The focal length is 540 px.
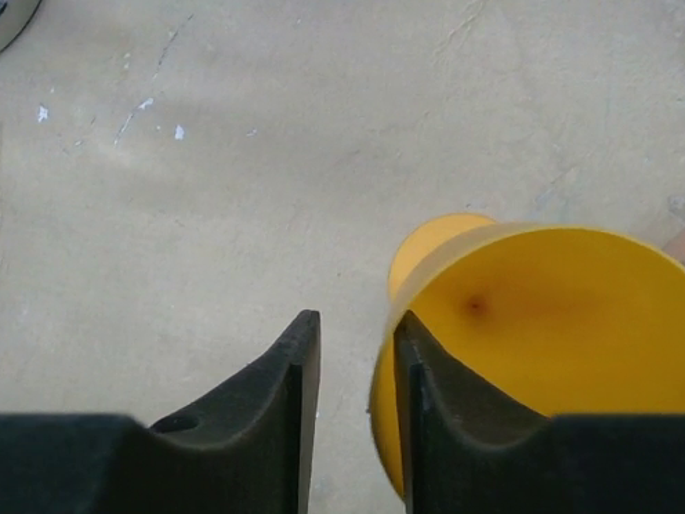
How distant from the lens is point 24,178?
0.288 meters

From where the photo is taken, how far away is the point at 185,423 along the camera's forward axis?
7.5cm

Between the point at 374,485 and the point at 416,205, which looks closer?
the point at 416,205

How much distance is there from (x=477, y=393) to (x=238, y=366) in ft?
0.737

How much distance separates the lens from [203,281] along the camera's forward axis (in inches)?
11.41

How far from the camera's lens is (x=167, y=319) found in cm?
29.4

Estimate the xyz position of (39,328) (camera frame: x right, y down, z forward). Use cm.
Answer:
(-16.5, 3.9, 29.9)

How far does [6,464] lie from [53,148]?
290 mm

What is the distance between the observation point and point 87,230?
289 millimetres

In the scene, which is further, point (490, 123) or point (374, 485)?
point (374, 485)

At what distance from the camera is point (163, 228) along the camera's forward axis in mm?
287

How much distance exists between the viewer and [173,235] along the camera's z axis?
0.287 meters

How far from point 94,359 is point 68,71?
0.152 m

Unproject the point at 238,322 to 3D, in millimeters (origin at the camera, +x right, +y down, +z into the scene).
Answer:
(-56, 35, 292)

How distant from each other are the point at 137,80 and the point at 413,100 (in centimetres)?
14.0

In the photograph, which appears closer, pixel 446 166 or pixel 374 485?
pixel 446 166

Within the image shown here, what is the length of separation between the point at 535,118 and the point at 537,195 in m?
0.039

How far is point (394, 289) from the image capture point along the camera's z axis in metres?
0.282

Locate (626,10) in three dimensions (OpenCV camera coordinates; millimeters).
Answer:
(138, -120, 259)

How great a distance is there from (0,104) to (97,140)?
0.173 ft

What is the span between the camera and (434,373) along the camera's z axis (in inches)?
3.82
